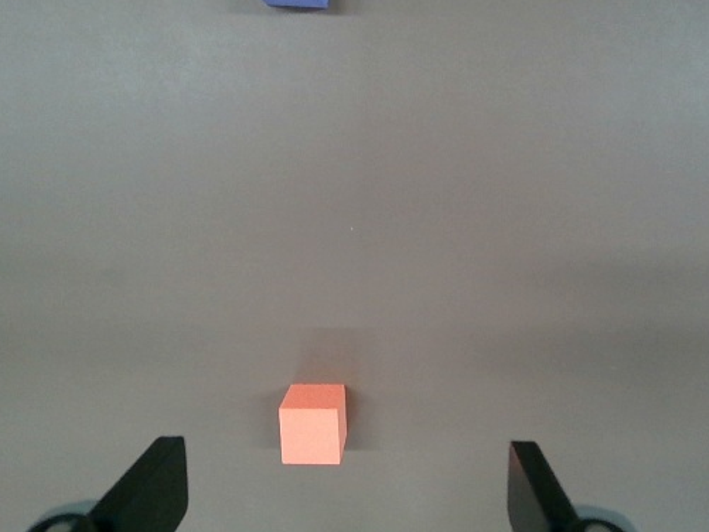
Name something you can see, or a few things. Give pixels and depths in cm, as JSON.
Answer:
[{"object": "orange block", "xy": [312, 426], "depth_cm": 56.6}]

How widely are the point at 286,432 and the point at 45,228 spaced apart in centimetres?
33.5

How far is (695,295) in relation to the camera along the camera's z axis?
0.55m

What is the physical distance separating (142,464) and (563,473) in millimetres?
591

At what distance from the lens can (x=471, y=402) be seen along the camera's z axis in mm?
605

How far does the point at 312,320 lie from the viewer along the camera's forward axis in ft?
1.96

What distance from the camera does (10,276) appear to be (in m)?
0.62

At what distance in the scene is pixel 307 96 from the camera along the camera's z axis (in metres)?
0.54

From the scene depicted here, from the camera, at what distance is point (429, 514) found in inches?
25.34

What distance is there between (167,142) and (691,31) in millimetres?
524

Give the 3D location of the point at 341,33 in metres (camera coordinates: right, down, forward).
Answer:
(-0.012, -0.225, 0.524)

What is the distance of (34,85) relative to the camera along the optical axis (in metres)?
0.56

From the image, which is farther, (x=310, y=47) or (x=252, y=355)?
(x=252, y=355)

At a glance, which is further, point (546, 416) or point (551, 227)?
point (546, 416)

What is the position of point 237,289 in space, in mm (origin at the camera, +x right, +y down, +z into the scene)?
(-125, 25, 598)

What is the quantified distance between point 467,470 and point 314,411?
0.20 meters

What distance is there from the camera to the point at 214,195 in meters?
0.57

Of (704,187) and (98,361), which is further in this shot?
(98,361)
